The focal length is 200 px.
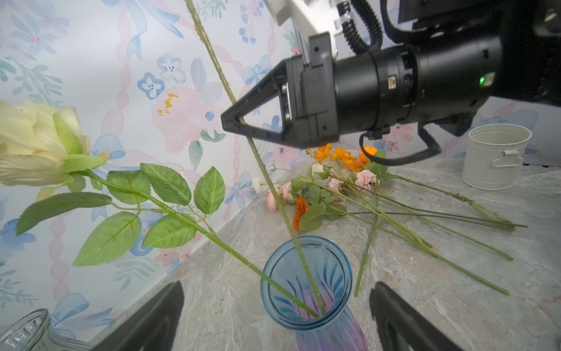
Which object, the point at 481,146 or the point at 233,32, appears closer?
the point at 481,146

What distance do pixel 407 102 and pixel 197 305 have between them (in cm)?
57.2

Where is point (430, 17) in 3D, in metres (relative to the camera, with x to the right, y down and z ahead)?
(0.099, -0.097, 0.127)

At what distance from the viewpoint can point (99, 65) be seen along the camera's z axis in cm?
46.4

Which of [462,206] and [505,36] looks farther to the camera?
[462,206]

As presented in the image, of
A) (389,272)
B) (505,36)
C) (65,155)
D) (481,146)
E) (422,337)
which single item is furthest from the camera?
(481,146)

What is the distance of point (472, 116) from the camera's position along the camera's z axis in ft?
0.494

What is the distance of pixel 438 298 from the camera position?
0.339 metres

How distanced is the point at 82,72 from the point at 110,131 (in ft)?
0.416

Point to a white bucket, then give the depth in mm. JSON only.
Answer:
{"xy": [497, 156], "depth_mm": 422}

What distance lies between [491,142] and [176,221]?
0.692m

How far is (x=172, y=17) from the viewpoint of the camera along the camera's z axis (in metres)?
0.536

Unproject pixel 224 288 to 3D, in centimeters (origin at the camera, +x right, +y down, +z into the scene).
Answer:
(-13.2, 26.0, 50.4)

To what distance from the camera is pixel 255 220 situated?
0.675 meters

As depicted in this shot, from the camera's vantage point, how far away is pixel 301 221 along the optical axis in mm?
529

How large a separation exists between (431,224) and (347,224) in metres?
0.183

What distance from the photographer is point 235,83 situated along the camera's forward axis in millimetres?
677

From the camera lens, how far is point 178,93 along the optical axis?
22.67 inches
